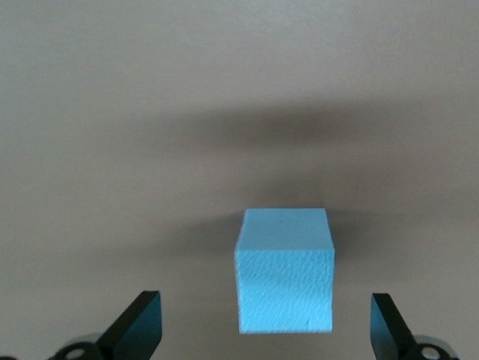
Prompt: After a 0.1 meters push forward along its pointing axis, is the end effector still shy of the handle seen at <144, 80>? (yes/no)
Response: Not in view

Prompt: Do you have the block in sight? (yes/no)
Response: Yes

